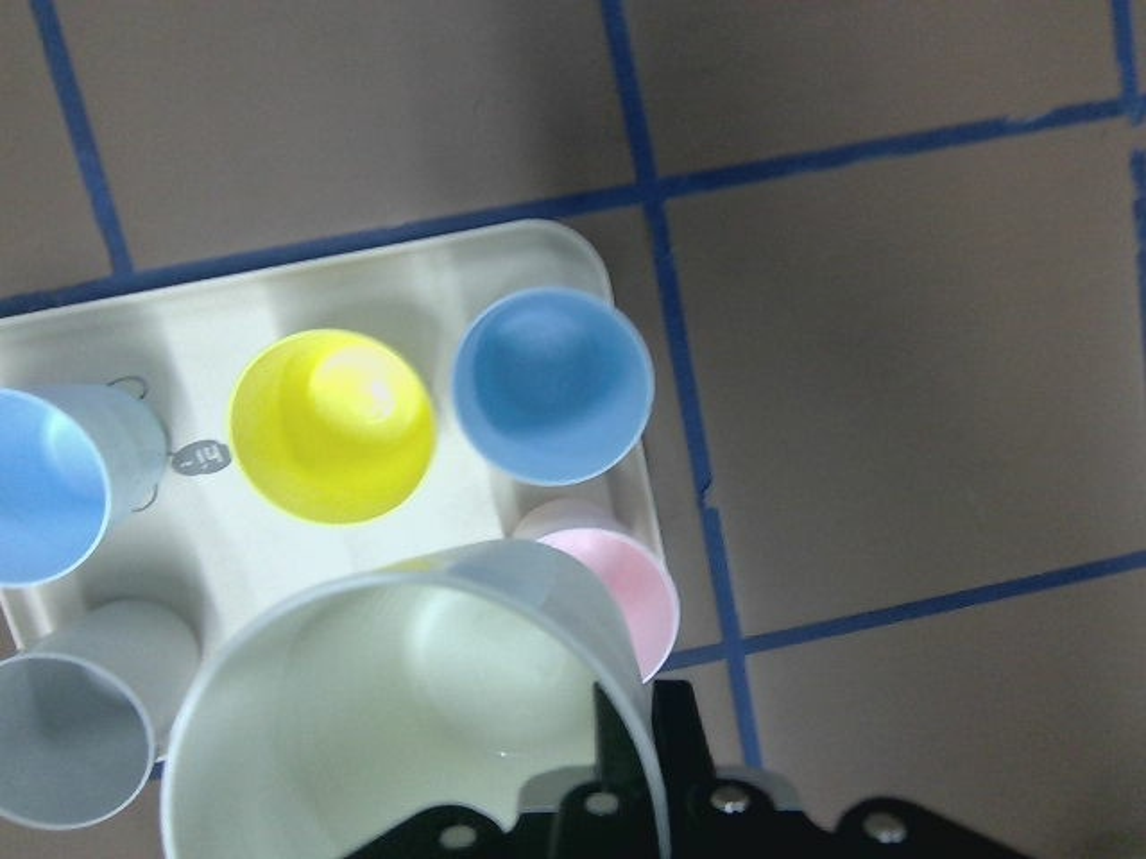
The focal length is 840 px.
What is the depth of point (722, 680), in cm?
43.8
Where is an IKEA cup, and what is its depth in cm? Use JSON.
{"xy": [77, 466], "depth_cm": 37.9}
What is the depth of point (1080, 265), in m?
0.403
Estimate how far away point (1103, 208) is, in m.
0.397
